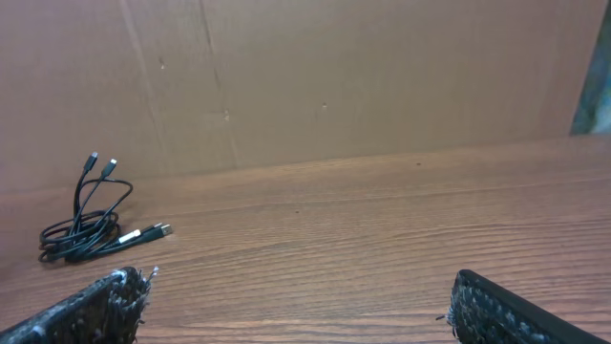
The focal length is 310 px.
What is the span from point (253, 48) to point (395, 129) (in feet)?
1.00

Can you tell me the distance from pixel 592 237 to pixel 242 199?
1.530 feet

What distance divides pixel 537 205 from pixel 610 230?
0.07 meters

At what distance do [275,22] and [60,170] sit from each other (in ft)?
1.83

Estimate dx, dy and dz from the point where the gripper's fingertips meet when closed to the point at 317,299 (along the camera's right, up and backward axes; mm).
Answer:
(15, -98, -223)

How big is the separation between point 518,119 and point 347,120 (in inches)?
12.62

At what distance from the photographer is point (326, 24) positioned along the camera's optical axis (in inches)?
20.76

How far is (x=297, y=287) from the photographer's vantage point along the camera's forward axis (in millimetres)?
336

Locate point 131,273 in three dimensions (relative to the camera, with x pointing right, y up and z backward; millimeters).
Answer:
(-48, -29, -87)

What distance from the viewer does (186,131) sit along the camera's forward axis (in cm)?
61.8

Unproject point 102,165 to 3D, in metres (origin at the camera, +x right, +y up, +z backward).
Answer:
(-0.427, 0.010, -0.657)

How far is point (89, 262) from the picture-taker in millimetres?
422

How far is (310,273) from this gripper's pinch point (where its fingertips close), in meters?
0.27

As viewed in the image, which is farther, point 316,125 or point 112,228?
point 316,125

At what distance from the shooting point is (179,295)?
0.35 m

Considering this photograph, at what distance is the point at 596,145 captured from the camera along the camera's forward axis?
0.54 metres

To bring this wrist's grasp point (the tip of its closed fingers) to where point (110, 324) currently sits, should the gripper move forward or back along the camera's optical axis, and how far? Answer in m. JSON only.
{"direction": "back", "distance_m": 0.017}

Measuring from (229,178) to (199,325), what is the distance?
339 mm

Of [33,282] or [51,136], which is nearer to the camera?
[33,282]

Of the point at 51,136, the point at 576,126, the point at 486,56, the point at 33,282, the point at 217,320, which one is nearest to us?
the point at 217,320

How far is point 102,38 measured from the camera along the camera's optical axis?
55.4 centimetres

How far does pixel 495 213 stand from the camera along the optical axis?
405 mm

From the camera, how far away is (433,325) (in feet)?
0.90

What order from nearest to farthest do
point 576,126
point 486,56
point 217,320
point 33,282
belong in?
point 217,320
point 33,282
point 486,56
point 576,126

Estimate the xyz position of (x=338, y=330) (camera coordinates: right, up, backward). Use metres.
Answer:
(0.033, -0.147, -0.283)

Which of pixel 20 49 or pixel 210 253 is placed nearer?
pixel 210 253

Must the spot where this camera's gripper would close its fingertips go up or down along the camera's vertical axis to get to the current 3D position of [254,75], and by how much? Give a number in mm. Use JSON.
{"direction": "up", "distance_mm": 208}
